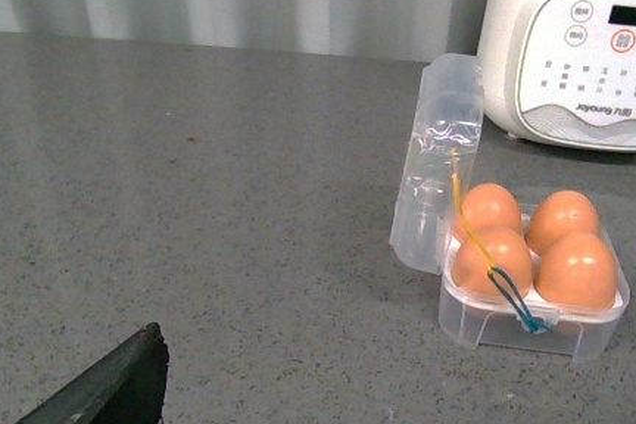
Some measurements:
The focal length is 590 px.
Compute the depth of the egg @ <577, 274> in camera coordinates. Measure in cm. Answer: 30.6 centimetres, roughly.
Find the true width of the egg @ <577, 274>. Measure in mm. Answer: roughly 39 millimetres
